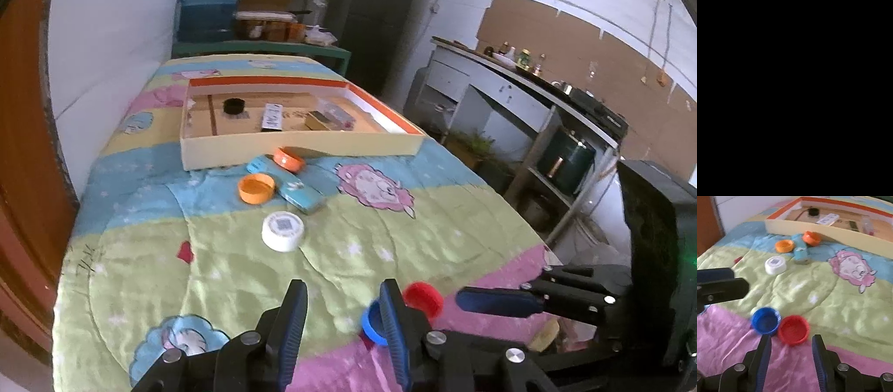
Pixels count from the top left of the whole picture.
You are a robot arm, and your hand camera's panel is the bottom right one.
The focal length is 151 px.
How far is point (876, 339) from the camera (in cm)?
14.0
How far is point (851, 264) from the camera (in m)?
0.219
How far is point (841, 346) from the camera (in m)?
0.139
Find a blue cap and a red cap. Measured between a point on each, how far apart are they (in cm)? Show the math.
Blue cap: at (765, 320), depth ≈ 16.0 cm
Red cap: at (793, 330), depth ≈ 15.1 cm
Offset in the image plane ≈ 3.2 cm
Depth offset = 16.0 − 15.1 = 0.9 cm
Total distance = √(offset in the image plane² + depth offset²) = √(3.2² + 0.9²) = 3.3 cm
